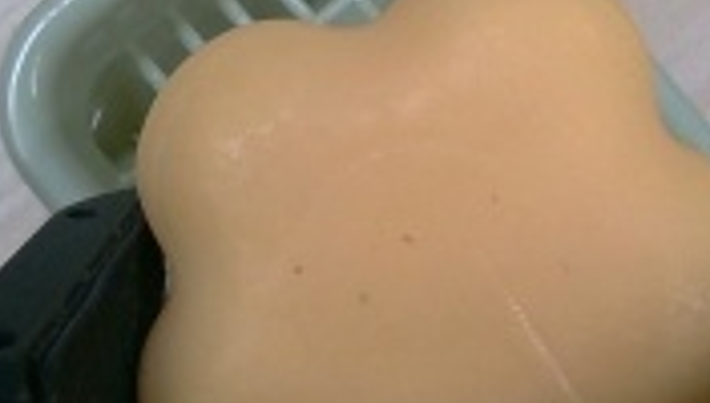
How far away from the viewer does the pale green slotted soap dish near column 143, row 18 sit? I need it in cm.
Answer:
The depth is 14.4 cm.
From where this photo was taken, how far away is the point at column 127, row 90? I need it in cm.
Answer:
It's 15.2 cm away.
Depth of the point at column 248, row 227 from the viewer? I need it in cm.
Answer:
It's about 8.0 cm away.
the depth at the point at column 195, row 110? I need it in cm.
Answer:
The camera is 8.3 cm from the point at column 195, row 110.
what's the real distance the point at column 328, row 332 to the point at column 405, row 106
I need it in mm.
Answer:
Just about 22 mm.
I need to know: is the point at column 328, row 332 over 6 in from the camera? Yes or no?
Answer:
no
